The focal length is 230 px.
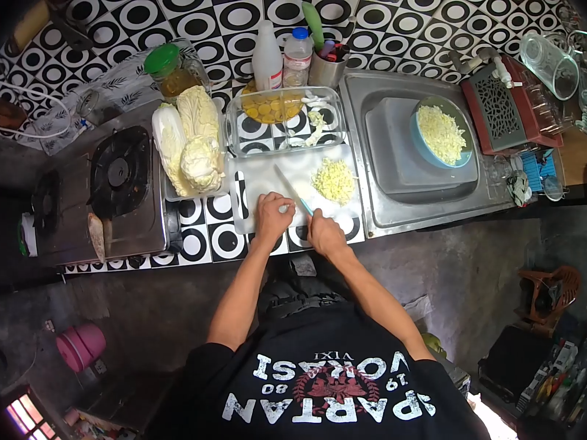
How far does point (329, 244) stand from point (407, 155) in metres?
0.34

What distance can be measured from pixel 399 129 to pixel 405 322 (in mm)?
497

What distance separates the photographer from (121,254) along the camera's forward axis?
1.451ft

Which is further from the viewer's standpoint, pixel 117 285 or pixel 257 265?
pixel 117 285

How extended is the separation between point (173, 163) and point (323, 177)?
350 mm

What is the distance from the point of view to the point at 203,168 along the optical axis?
38.7cm

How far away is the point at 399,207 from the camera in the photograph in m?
0.57

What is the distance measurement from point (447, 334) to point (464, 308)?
0.872ft

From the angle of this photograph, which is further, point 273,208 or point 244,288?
point 273,208

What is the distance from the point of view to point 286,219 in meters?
0.51

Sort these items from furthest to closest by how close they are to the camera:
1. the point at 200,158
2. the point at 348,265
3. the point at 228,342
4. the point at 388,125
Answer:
1. the point at 388,125
2. the point at 348,265
3. the point at 200,158
4. the point at 228,342

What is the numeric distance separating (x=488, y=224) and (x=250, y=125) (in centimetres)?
193.6

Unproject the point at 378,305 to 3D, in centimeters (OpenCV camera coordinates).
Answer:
(15.1, 15.3, 36.3)

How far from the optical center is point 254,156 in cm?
55.9

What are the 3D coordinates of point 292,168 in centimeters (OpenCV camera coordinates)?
(-0.2, -13.0, 56.4)

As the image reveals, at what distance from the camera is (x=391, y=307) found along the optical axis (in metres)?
0.35

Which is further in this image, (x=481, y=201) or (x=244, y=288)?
(x=481, y=201)

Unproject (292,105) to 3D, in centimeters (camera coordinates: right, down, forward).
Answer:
(-0.5, -31.0, 55.6)

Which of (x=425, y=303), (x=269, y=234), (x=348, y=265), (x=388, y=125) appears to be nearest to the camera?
(x=348, y=265)

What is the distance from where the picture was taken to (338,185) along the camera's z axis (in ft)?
1.79

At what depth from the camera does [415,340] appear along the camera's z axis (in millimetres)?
298

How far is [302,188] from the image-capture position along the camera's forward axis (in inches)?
22.22

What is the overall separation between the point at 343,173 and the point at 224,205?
309 millimetres
